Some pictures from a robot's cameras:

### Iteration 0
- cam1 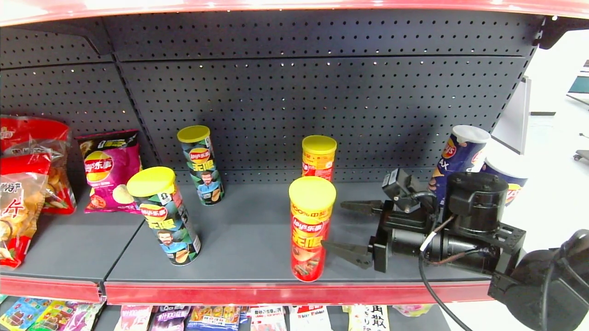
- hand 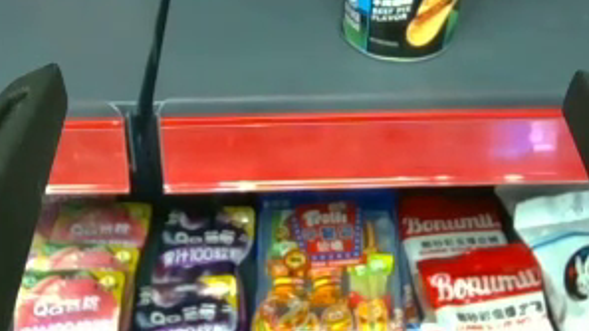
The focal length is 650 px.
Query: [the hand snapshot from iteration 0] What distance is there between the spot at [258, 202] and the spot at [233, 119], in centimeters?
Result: 45.8
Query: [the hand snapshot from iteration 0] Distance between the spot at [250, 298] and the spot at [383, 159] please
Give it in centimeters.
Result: 39.6

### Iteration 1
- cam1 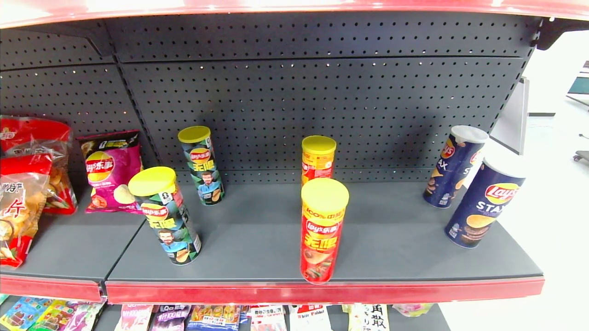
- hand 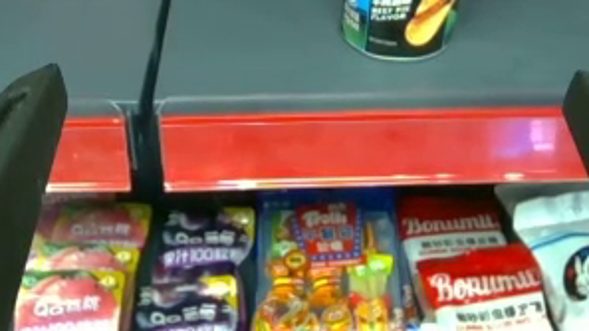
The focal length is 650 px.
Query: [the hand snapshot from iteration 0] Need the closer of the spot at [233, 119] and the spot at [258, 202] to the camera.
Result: spot at [233, 119]
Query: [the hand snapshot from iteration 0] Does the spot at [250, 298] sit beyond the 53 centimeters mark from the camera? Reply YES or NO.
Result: YES
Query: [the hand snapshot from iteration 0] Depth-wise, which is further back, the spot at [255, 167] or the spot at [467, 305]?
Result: spot at [467, 305]
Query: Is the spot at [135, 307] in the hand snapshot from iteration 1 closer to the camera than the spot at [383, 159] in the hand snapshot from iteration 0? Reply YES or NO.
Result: NO
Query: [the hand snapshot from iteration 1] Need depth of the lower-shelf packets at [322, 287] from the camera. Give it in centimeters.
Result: 67.4
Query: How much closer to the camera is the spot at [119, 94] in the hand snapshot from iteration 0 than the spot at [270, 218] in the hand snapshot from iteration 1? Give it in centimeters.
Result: 39.6
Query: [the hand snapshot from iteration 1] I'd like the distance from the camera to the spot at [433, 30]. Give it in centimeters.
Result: 34.9
